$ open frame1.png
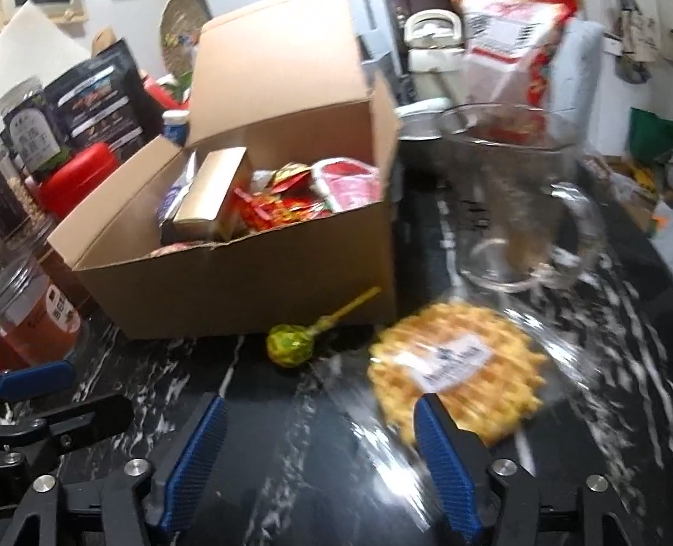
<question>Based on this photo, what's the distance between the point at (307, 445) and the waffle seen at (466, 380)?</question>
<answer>90 millimeters</answer>
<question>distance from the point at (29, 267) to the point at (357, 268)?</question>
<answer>290 millimeters</answer>
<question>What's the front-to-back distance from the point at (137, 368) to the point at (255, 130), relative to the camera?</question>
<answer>130 millimeters</answer>
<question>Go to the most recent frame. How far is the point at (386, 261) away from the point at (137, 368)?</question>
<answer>211 millimeters</answer>
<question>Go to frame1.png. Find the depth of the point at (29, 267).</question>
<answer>217 millimeters</answer>
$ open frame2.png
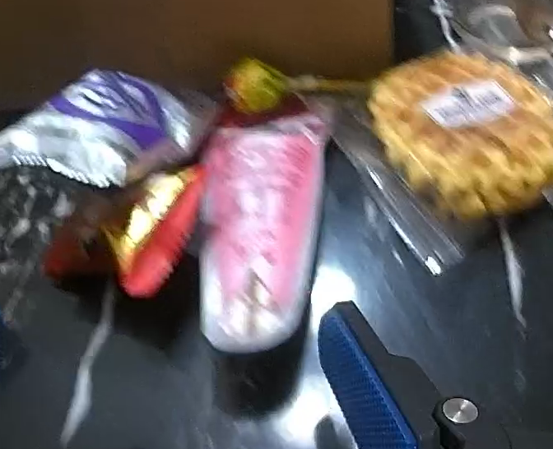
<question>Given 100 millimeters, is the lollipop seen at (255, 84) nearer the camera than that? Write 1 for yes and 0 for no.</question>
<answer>0</answer>
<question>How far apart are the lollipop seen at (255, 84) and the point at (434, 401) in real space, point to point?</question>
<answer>168 millimeters</answer>
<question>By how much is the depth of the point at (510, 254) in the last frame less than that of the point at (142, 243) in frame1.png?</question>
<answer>116 millimeters</answer>
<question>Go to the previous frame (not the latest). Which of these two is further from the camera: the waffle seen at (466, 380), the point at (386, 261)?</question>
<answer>the point at (386, 261)</answer>
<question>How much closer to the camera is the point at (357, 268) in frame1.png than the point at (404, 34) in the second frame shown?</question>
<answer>91 millimeters</answer>
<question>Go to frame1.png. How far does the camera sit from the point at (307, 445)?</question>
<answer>166 millimeters</answer>
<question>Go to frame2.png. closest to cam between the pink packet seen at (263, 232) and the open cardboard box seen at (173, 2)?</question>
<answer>the pink packet</answer>
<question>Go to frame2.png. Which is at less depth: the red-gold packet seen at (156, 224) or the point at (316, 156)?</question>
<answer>the red-gold packet seen at (156, 224)</answer>
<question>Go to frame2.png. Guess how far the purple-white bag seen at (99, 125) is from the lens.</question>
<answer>162 millimeters</answer>
